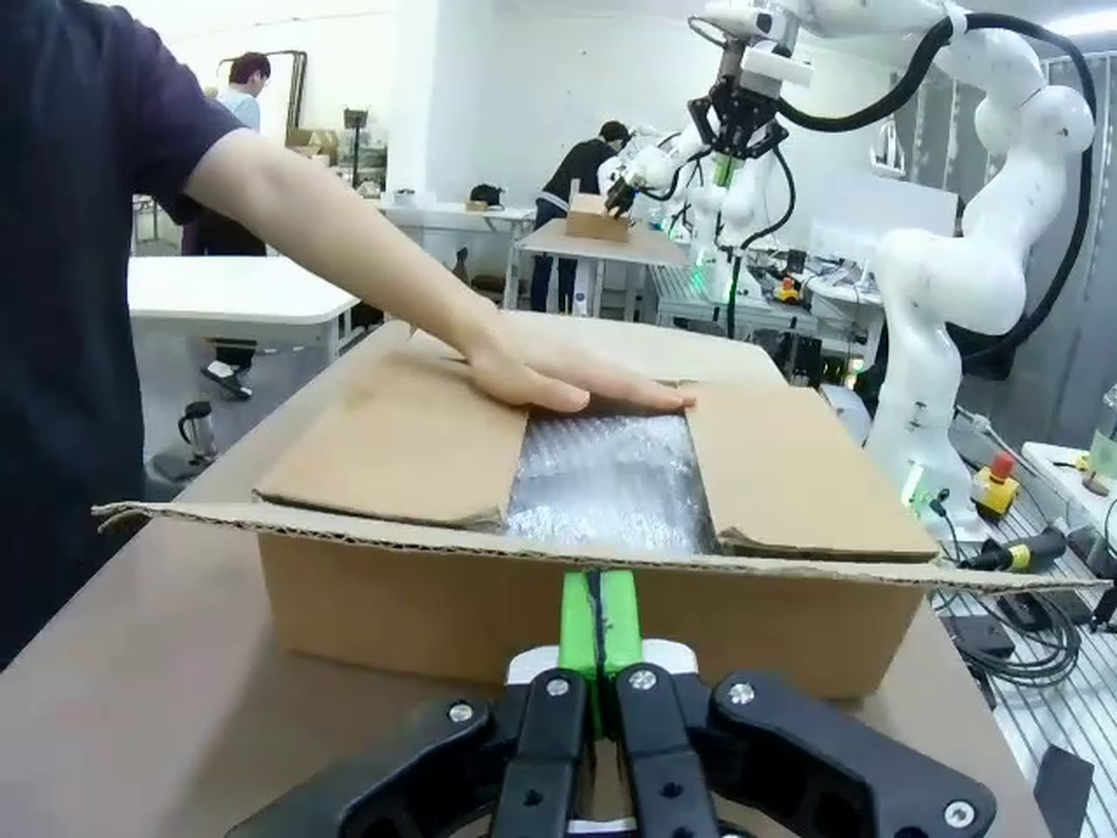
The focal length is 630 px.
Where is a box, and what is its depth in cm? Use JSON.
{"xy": [587, 219], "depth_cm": 243.1}
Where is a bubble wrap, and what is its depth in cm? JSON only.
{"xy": [611, 480], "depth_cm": 35.1}
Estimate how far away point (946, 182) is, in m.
3.840
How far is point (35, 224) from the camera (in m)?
0.322
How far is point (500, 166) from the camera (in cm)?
500.7
